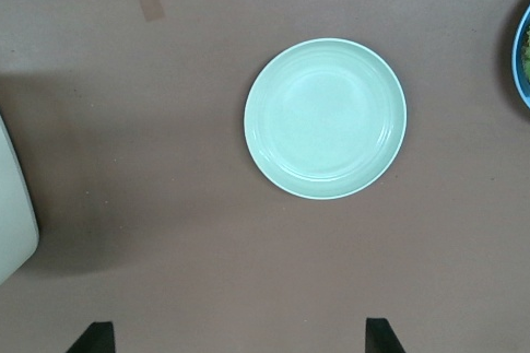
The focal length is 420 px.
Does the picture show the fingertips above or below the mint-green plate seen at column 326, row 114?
Below.
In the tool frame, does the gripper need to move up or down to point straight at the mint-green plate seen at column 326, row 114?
Up.
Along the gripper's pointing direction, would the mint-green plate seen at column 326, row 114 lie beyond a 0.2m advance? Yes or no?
Yes.
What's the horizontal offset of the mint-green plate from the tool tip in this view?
0.08m to the right.
